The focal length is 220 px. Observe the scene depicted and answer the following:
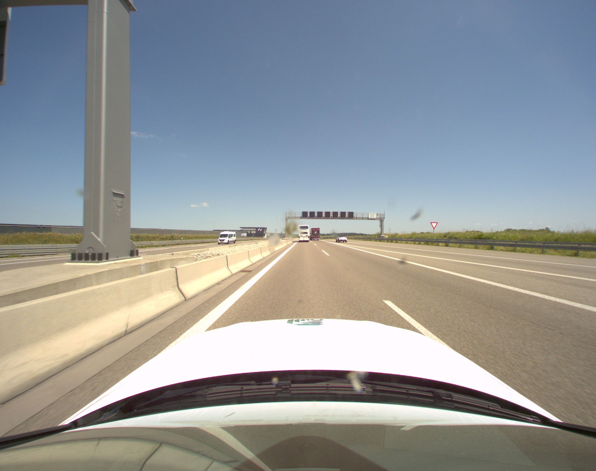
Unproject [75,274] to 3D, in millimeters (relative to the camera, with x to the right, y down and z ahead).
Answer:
(-3586, 628, 3523)

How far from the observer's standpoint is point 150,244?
32666 millimetres

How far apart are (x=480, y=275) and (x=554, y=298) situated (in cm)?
282

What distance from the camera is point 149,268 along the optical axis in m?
5.16

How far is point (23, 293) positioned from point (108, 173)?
109 inches

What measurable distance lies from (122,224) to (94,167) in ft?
4.11

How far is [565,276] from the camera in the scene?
287 inches

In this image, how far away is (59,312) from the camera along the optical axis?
111 inches

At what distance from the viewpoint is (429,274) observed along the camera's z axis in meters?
8.15

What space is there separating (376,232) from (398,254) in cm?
4648

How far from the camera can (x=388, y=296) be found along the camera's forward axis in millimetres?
5465

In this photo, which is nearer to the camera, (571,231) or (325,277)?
(325,277)

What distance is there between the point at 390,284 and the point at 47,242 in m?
32.7

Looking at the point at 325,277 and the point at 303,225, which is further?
the point at 303,225

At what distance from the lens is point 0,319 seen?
89.4 inches

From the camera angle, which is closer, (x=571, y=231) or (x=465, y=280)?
(x=465, y=280)

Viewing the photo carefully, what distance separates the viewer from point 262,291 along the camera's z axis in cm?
606

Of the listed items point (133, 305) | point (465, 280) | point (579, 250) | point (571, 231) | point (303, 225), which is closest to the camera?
point (133, 305)

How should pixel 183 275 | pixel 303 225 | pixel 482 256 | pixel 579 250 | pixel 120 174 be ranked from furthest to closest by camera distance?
pixel 303 225 → pixel 579 250 → pixel 482 256 → pixel 183 275 → pixel 120 174

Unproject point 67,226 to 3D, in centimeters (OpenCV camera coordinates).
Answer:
(-6426, -208, 6113)

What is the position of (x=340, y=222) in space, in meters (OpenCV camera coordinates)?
(9.41, -2.92, 54.10)

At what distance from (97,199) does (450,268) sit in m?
11.8

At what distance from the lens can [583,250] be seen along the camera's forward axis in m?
15.5
